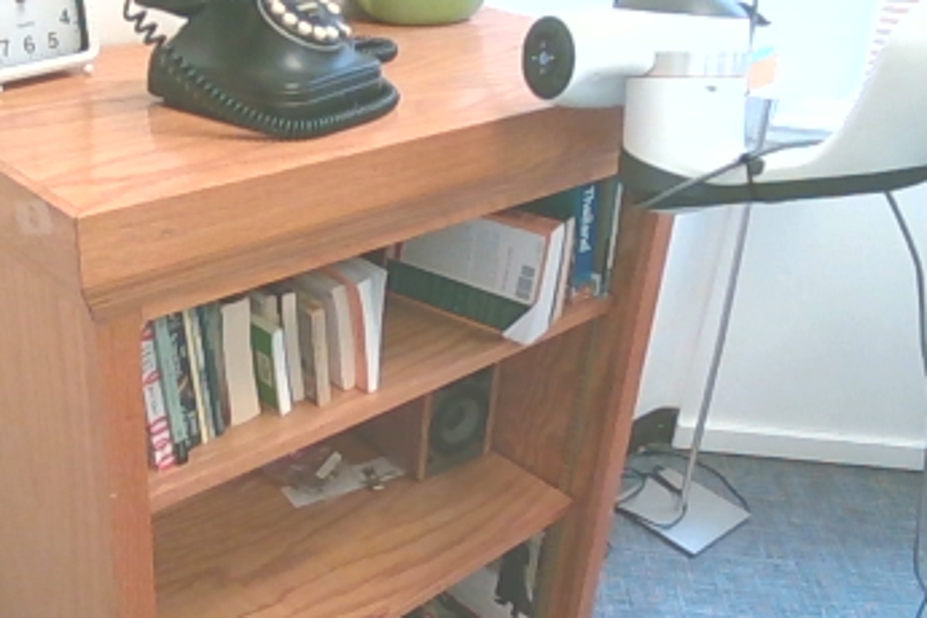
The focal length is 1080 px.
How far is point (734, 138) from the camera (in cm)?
86.5
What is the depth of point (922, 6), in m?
0.69
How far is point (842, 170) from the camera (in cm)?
76.1
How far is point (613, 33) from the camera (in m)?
0.86
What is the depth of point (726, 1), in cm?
83.8
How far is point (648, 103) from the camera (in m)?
0.87
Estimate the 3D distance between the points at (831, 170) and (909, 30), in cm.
10.9
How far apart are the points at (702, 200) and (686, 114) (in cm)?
6.9
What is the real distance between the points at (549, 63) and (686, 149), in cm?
13.2
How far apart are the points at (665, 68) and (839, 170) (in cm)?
16.0
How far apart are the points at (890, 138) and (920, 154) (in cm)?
2.2
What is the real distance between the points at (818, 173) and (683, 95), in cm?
12.5
